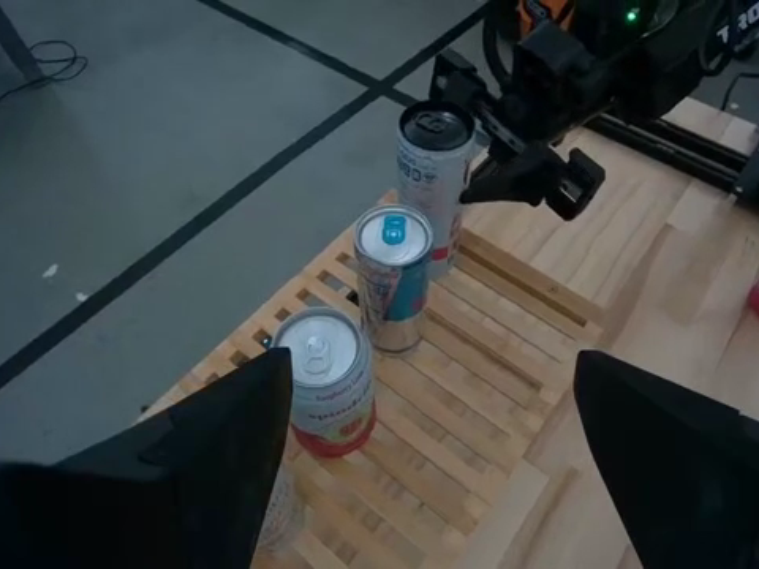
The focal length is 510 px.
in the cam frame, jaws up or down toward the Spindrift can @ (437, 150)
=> Up.
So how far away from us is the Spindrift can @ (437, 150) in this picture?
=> About 35.1 centimetres.
